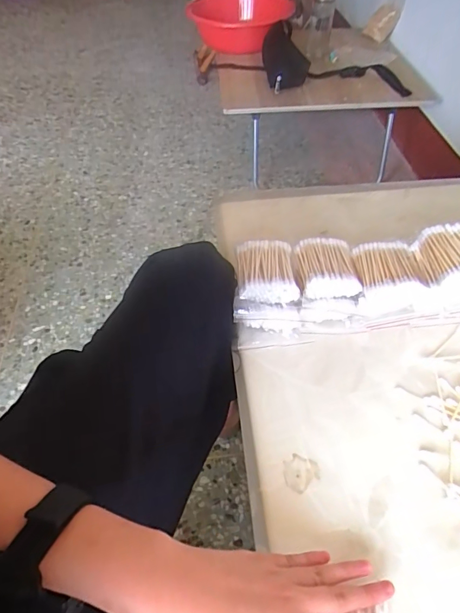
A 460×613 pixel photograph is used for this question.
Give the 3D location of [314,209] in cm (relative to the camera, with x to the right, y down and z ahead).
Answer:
(12.0, -13.7, 58.2)

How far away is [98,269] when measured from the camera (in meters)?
1.110

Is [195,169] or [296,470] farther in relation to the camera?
[195,169]

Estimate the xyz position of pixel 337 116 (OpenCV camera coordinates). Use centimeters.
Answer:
(36.7, -65.2, 141.1)

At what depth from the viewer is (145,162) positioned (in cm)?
145.0

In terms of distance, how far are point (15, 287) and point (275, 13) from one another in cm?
132.8

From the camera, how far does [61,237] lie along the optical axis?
3.910ft

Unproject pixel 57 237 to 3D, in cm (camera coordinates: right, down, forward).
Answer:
(-50.2, -19.9, 119.4)

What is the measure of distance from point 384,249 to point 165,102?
1.623m

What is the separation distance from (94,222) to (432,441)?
1.118m

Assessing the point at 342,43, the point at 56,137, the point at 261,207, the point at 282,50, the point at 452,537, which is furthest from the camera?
the point at 56,137

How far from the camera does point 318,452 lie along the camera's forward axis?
36.6cm

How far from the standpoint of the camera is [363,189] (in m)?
0.614

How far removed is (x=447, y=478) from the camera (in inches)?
13.66

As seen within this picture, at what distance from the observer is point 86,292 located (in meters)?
1.049

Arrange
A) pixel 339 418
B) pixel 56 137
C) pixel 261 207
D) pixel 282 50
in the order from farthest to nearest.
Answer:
pixel 56 137
pixel 282 50
pixel 261 207
pixel 339 418

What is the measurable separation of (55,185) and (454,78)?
1.500 m

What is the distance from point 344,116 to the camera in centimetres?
139.0

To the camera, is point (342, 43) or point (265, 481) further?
point (342, 43)

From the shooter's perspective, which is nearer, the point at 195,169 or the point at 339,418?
the point at 339,418

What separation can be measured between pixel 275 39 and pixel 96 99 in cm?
103.1

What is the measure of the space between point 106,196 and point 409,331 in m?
1.100

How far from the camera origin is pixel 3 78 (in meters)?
2.020
